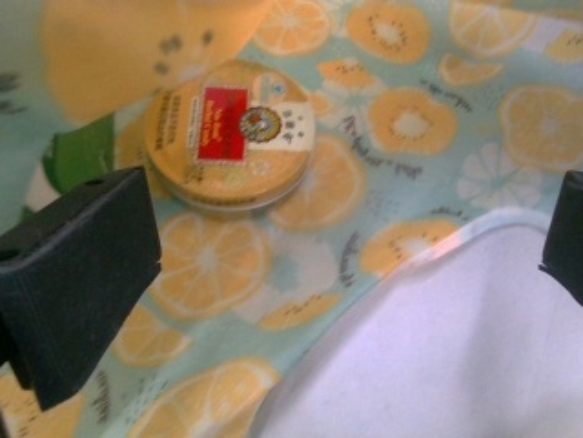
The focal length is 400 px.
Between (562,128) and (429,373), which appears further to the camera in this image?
(562,128)

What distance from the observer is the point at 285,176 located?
169 mm

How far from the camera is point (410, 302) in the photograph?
0.529ft

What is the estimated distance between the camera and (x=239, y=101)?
0.18m

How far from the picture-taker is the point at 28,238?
64 millimetres

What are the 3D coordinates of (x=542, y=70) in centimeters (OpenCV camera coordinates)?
(13.1, -7.8, 19.5)

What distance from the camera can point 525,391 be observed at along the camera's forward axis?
0.15 metres

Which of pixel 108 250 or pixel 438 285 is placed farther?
pixel 438 285

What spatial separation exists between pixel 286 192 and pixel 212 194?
32mm

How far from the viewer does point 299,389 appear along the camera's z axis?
5.81 inches

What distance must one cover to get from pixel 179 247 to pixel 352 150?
0.295 ft

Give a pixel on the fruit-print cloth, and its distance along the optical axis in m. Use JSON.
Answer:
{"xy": [412, 110], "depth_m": 0.196}

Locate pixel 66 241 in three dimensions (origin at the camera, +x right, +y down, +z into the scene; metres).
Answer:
(-0.035, 0.004, 0.065)

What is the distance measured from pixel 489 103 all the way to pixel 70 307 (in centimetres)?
19.8

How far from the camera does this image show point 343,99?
199 mm

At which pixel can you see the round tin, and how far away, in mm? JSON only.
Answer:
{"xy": [228, 135], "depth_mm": 174}

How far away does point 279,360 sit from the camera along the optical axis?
150 millimetres

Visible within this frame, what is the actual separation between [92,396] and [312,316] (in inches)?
3.25
